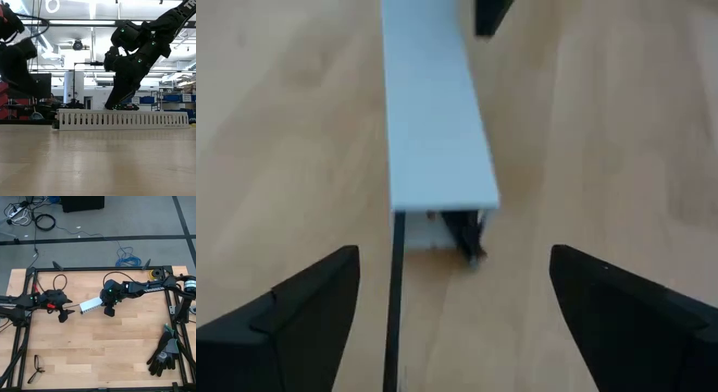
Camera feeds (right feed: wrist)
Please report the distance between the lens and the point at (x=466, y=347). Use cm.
about 16.5 cm
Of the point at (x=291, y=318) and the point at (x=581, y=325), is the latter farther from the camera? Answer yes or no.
yes
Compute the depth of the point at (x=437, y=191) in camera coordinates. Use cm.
about 14.7 cm
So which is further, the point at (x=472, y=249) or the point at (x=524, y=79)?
the point at (x=524, y=79)
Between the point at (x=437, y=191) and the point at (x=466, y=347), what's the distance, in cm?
about 7.6 cm
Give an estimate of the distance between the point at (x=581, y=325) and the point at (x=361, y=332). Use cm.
about 10.9 cm
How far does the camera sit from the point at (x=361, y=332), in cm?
about 16.3 cm
